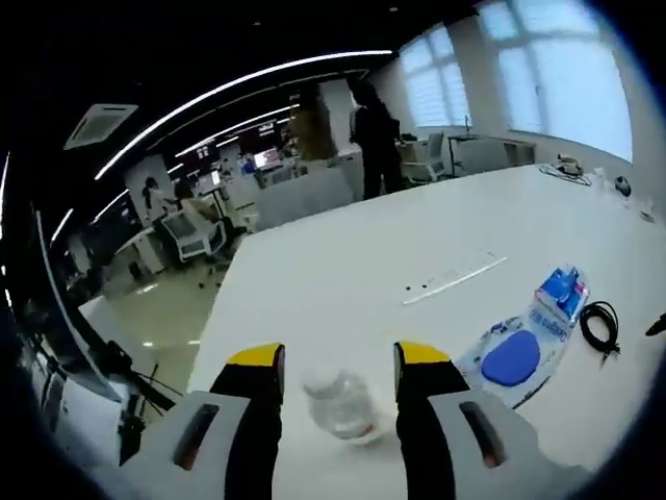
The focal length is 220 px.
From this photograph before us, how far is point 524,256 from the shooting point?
37.7 centimetres

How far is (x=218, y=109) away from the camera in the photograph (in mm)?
3657

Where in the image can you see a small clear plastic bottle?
(339,406)

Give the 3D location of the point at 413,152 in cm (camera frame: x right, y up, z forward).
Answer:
(108.2, 138.4, 284.9)

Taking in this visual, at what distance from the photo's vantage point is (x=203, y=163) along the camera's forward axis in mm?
2788

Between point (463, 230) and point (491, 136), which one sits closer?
point (463, 230)

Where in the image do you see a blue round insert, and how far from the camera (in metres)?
[513, 356], 0.207 metres

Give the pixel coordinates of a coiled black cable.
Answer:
(599, 325)

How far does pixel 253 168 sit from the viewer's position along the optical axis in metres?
2.935

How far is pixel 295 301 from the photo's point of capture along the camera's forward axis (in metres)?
0.468

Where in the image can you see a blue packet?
(561, 293)

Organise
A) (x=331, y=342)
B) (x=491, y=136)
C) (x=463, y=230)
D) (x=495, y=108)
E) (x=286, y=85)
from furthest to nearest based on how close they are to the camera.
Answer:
1. (x=286, y=85)
2. (x=491, y=136)
3. (x=495, y=108)
4. (x=463, y=230)
5. (x=331, y=342)

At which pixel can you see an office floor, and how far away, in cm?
[155, 313], 202.0 cm

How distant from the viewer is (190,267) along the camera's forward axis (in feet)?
9.595

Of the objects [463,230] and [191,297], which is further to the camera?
[191,297]

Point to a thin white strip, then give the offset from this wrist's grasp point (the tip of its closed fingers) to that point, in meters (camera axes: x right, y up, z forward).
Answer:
(456, 281), offset (0.237, -0.017, 0.268)

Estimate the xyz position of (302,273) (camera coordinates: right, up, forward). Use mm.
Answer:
(-94, -65, 557)

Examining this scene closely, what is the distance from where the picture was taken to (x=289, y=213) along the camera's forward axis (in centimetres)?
97.6

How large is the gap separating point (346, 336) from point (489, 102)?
10.290 ft

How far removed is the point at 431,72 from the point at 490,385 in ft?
13.434

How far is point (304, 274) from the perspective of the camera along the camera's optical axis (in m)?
0.551

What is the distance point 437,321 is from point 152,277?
4586 mm

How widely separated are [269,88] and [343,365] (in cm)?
536.1
